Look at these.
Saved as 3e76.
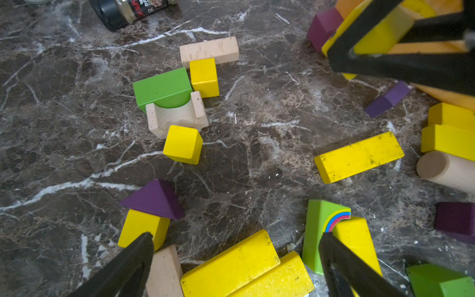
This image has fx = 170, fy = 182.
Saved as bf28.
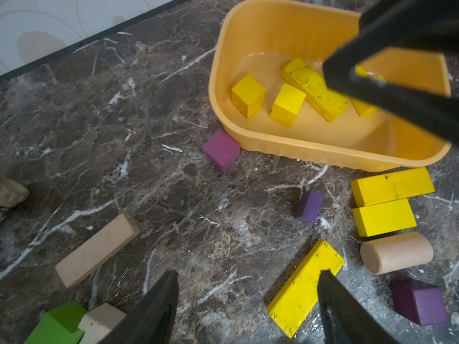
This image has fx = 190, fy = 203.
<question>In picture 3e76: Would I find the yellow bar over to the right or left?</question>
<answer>right</answer>
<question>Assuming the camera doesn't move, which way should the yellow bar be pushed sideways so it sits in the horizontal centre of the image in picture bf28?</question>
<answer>left</answer>
